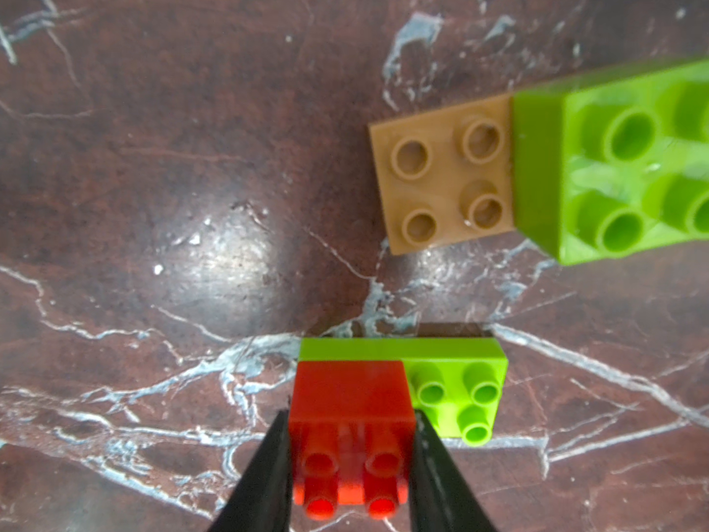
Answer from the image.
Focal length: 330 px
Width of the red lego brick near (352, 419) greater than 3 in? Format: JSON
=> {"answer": false}
